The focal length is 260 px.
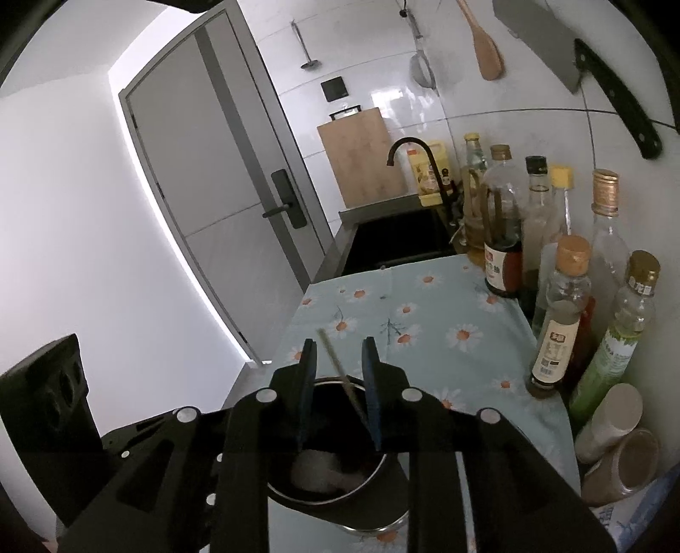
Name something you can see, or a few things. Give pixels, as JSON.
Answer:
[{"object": "chopstick", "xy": [338, 367]}]

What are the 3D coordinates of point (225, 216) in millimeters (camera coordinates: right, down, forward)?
(-574, -339, 1230)

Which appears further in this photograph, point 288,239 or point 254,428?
point 288,239

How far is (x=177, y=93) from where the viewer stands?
874mm

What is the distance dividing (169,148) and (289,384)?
150.6cm

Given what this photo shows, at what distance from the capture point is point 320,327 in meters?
0.53

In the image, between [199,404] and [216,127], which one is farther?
[199,404]

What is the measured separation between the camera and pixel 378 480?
0.12 meters

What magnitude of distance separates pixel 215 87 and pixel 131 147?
27.39 inches

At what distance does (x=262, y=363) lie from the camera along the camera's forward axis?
5.965ft

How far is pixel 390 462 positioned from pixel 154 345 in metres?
1.49

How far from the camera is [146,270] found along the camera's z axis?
1.19m

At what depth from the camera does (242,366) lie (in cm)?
178.4

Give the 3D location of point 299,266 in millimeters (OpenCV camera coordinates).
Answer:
(-189, -77, 1309)

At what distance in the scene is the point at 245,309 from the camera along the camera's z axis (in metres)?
1.55

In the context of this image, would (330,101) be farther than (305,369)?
Yes

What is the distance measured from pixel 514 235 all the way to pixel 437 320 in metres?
0.20

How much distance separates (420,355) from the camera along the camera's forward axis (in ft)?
1.24
